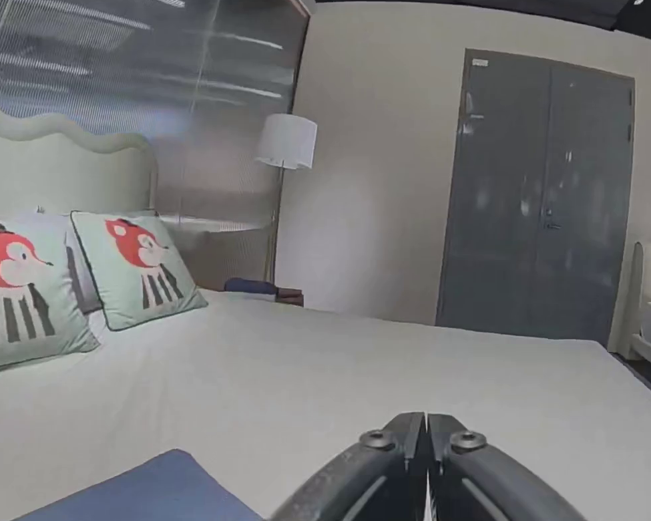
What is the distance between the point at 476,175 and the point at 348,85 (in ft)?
4.181

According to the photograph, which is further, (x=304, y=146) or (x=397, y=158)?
(x=397, y=158)

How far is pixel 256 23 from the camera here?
2344 millimetres

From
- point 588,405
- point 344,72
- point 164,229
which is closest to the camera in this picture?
point 588,405

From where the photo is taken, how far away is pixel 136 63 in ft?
4.962

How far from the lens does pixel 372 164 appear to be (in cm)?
289.2

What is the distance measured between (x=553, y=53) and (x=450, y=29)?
0.867 metres

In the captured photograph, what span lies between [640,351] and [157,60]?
348.2cm

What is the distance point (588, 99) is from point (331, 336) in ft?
8.934

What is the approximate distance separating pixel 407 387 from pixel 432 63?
2.715m

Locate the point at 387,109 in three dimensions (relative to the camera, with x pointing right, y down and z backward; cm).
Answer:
(44.5, -119.3, -282.2)

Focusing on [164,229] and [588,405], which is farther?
[164,229]

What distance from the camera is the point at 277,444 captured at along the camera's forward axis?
0.565 m

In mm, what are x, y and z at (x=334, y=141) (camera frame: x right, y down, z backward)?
(48, -953, -2982)

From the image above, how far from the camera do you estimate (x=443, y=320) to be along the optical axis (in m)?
2.816

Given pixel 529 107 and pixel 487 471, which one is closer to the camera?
pixel 487 471

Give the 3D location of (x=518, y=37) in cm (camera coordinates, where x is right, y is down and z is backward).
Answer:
(142.7, -182.5, -241.4)

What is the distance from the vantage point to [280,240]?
10.490 ft

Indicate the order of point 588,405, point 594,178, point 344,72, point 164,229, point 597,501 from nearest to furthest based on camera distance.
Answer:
point 597,501
point 588,405
point 164,229
point 594,178
point 344,72

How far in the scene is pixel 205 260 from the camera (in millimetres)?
2306

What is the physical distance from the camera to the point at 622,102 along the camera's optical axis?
216.5 cm

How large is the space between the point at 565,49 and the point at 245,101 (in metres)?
2.491

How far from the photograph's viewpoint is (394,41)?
2.764 metres
